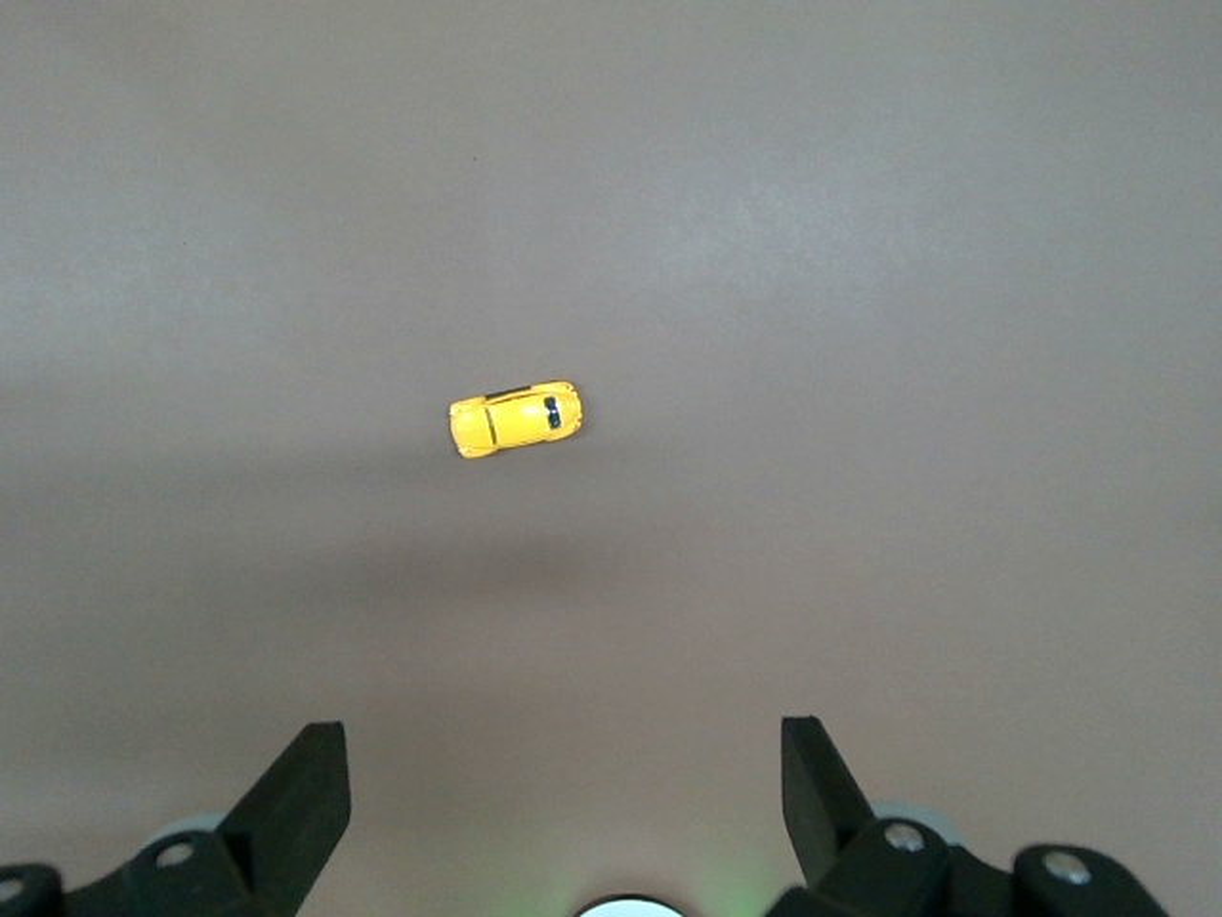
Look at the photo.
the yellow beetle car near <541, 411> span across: 0.05 m
